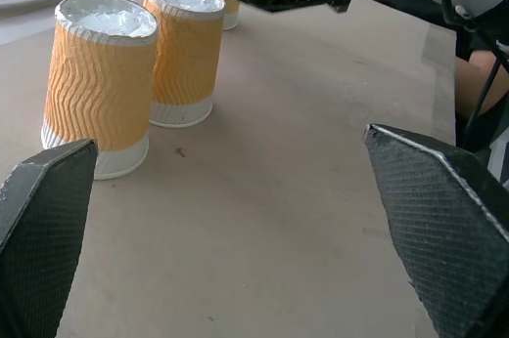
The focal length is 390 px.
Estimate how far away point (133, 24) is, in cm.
20.4
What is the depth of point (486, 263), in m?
0.061
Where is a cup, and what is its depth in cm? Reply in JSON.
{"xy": [105, 33], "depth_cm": 19.2}
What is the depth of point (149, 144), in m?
0.253
